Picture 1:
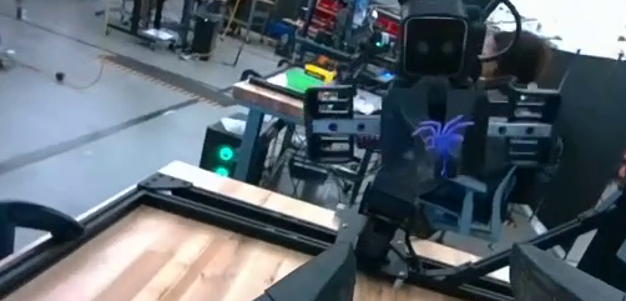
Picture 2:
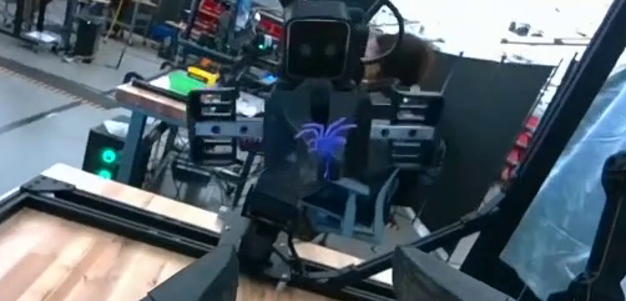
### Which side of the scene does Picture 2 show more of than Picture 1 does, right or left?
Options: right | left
right

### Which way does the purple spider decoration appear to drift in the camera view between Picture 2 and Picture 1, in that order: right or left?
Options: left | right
right

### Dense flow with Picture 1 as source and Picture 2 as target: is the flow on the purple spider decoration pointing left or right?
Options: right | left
left

